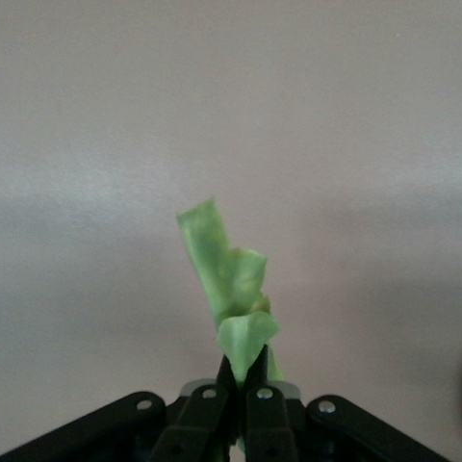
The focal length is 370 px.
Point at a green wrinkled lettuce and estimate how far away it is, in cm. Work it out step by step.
Location: (231, 273)
Edges: (209, 200), (258, 352)
Span in pixels = sqrt((258 - 209)^2 + (352 - 200)^2) = 160 px
Actual span ≈ 6.1 cm
Distance = focal length * actual span / span in pixels = 370 * 6.1 / 160 = 14.1 cm
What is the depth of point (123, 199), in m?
0.301
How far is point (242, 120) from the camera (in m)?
0.293
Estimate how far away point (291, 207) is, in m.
0.299
